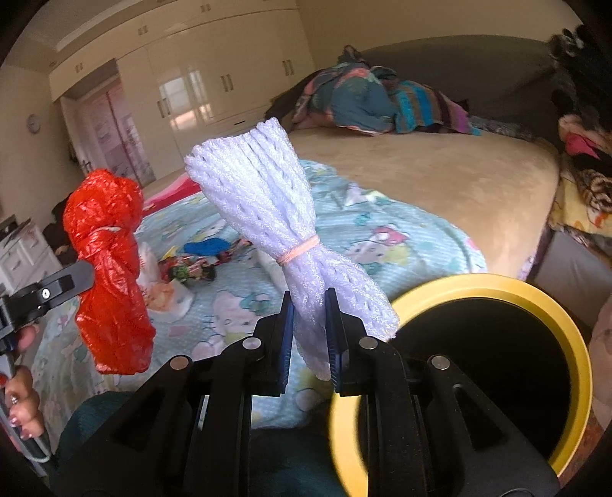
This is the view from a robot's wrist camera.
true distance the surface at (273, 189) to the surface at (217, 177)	3.1 centimetres
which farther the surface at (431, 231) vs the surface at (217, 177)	the surface at (431, 231)
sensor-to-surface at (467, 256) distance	30.1 centimetres
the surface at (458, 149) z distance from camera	64.3 centimetres
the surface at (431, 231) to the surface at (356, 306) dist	27.3 centimetres
